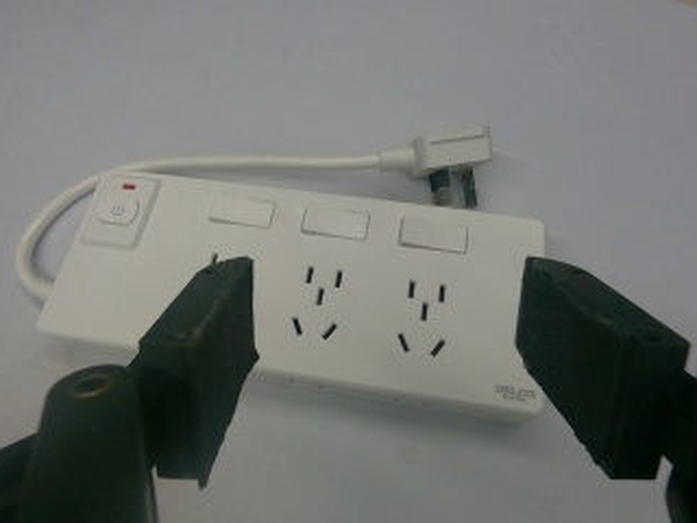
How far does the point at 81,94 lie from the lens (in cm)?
28.9

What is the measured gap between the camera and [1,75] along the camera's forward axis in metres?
0.30

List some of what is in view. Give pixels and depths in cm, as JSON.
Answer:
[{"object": "strip", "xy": [319, 299], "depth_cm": 20.0}, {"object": "round power button", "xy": [118, 210], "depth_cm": 22.1}, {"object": "plug", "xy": [447, 153], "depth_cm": 21.9}]

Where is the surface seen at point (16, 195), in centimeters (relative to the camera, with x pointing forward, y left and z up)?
(26.0, 18.5, 3.7)

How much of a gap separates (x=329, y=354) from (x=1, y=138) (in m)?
0.24

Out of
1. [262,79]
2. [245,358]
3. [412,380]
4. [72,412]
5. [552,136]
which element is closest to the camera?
[72,412]

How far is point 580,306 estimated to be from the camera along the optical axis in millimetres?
81

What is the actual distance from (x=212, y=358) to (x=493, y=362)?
0.456ft

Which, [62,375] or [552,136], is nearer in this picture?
[62,375]

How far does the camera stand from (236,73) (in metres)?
0.29

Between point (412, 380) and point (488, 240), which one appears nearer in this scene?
point (412, 380)

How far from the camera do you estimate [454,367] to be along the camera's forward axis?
18.6cm

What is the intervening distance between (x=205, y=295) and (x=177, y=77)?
0.26m

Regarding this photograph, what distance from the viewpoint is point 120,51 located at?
0.30 m

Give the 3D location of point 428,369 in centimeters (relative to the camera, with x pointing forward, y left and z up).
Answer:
(18.7, -3.1, -4.2)

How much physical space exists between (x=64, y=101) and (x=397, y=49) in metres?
0.21

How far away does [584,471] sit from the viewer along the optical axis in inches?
7.54

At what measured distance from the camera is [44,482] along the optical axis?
50 millimetres
